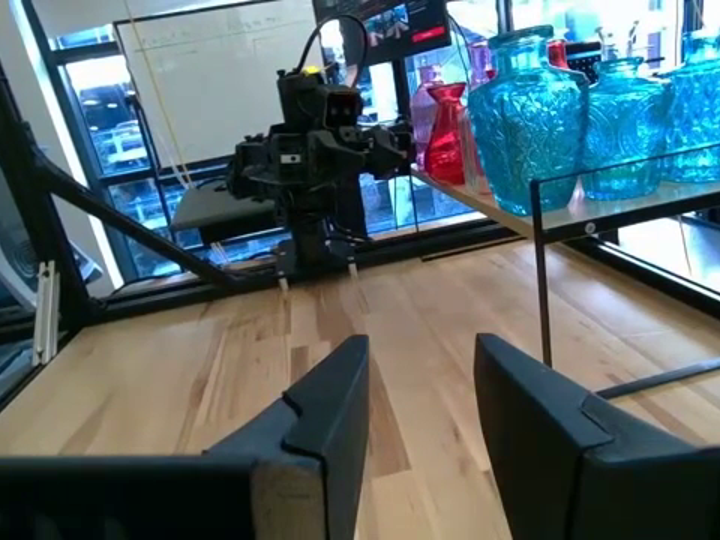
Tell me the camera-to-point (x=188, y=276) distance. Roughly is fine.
Approximately 833 mm
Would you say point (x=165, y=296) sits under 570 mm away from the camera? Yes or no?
No
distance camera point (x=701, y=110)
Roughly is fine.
Approximately 341 mm
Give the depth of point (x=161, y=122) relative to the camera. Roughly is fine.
Approximately 3171 mm
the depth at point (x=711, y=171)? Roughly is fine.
Approximately 350 mm
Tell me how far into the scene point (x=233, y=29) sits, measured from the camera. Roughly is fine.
Approximately 3010 mm
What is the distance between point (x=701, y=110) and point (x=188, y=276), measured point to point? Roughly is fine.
Approximately 739 mm
